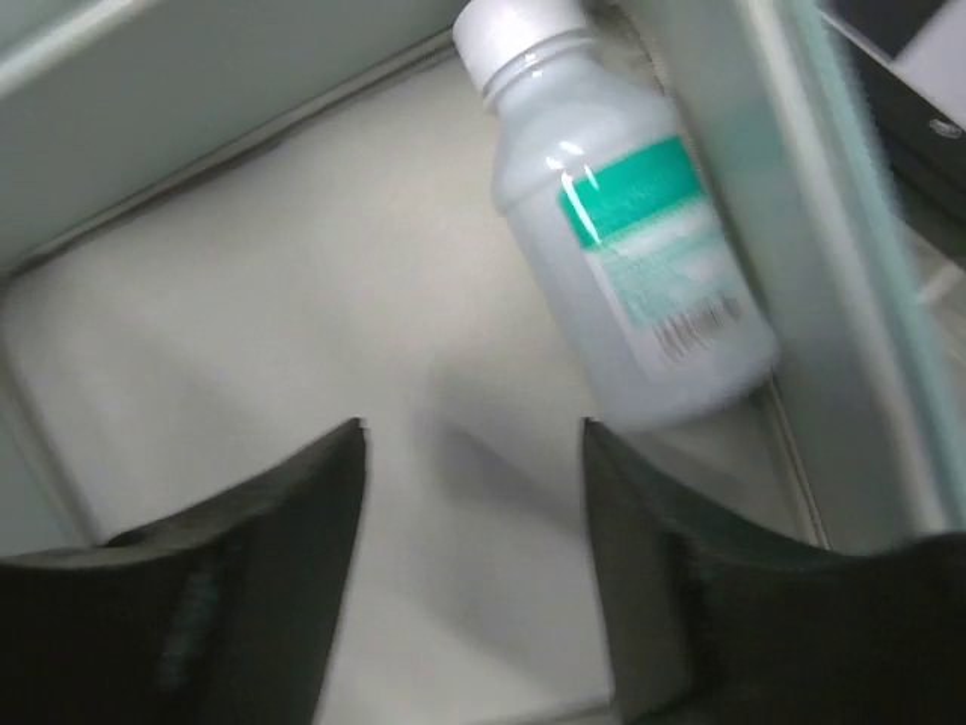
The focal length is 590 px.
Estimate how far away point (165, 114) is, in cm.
14.2
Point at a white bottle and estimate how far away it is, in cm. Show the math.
Location: (601, 200)
Edges: (517, 239), (689, 162)
Span in pixels = √((689 - 517)² + (239 - 162)²) = 188 px
True span ≈ 4.0 cm
Depth = focal length · true span / span in pixels = 590 · 4.0 / 188 = 12.6 cm
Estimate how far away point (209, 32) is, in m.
0.117
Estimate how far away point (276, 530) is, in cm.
8.8
